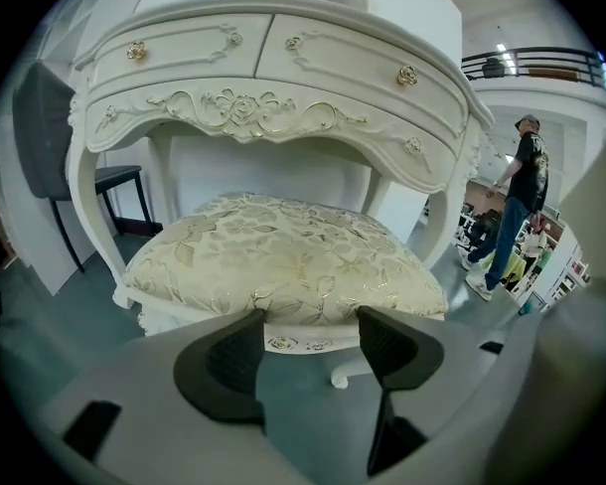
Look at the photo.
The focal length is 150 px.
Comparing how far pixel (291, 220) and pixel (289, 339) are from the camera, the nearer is pixel (289, 339).
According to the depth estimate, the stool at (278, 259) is 11.5 centimetres from the camera.
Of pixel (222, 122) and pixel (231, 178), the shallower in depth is pixel (222, 122).
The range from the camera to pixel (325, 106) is 16.1 centimetres.
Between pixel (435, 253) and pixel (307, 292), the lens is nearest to pixel (307, 292).
